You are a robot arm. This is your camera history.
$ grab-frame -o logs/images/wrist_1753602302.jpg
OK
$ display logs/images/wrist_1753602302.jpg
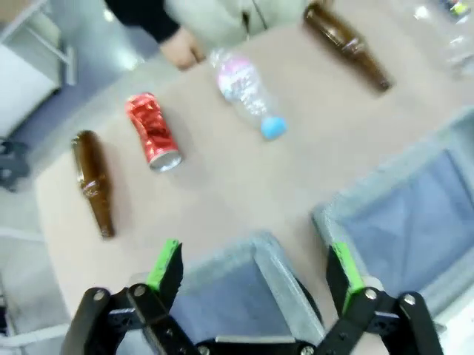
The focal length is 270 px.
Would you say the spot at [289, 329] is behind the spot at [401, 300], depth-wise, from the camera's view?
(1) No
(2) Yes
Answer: 2
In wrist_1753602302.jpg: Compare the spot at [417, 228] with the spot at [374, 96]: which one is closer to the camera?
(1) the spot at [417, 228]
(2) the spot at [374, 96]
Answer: 1
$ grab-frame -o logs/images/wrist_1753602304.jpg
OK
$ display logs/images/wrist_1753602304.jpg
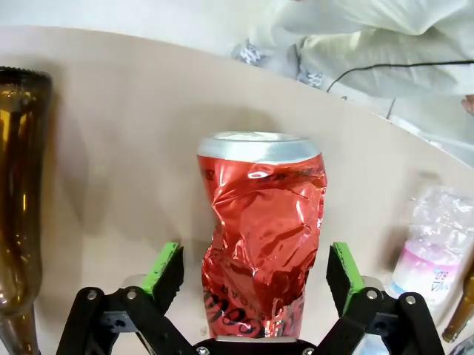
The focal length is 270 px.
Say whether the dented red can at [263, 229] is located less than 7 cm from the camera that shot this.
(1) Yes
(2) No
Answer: 2
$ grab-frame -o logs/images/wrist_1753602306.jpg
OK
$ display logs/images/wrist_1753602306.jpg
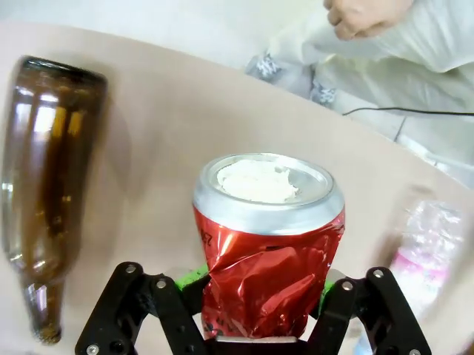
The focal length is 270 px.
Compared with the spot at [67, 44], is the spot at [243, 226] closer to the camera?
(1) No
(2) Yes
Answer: 2
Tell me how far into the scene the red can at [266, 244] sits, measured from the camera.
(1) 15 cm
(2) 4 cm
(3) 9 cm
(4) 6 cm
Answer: 3
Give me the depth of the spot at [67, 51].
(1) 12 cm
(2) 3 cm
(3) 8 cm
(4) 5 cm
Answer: 1
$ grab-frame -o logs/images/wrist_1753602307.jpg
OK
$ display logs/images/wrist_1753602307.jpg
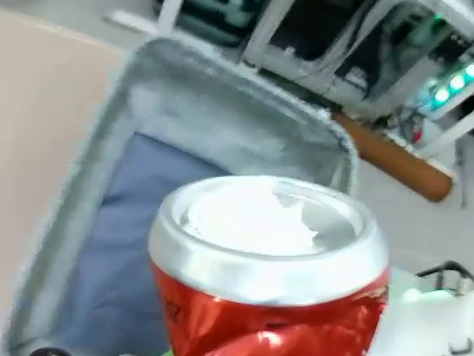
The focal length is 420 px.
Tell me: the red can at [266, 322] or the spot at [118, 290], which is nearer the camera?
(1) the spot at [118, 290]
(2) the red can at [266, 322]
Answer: 2
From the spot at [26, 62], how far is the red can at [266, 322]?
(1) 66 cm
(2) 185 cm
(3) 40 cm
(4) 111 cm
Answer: 3
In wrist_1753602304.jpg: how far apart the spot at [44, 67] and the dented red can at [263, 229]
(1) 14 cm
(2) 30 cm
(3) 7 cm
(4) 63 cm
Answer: 1
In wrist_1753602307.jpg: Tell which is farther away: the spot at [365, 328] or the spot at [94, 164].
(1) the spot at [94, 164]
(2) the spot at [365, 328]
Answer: 1
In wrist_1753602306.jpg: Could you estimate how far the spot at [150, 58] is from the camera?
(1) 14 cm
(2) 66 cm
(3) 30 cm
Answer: 1
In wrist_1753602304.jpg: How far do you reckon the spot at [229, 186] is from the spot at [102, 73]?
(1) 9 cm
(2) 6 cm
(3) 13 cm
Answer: 1
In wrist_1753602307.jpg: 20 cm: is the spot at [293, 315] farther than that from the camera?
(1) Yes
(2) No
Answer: 2
